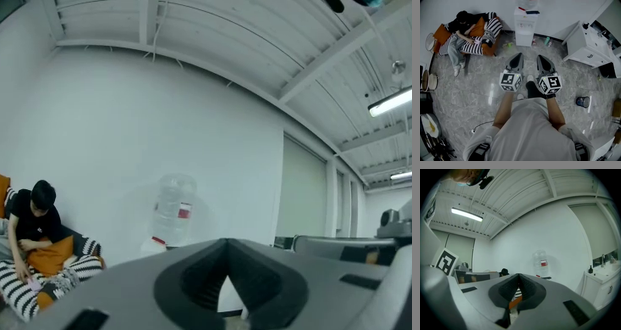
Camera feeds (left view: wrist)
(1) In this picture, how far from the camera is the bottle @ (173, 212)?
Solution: 75.7 cm
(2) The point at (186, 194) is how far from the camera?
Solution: 81.8 cm
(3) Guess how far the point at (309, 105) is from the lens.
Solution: 150.1 cm
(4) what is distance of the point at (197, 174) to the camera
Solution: 115.1 cm
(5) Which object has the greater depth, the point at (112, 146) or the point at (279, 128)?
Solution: the point at (279, 128)
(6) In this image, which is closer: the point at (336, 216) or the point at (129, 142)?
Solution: the point at (129, 142)
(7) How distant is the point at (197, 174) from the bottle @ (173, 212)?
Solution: 46.3 cm
